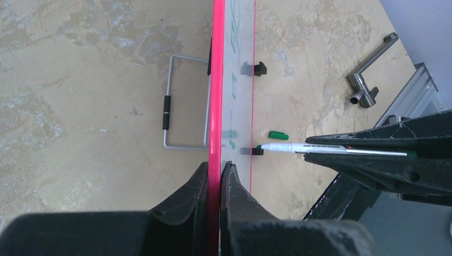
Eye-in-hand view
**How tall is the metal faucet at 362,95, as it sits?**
It's 2.5 cm tall.

